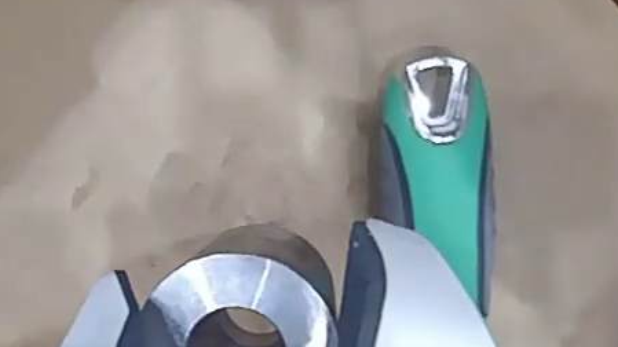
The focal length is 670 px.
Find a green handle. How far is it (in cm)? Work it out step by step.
Location: (432, 185)
Edge pixels: (379, 190), (492, 190)
Size in pixels = 492 − 379 = 113 px
True size ≈ 2.8 cm
Depth = focal length × true size / size in pixels = 670 × 2.8 / 113 = 16.6 cm
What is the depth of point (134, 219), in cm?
20.1
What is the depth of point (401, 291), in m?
0.104
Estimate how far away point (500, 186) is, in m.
0.196
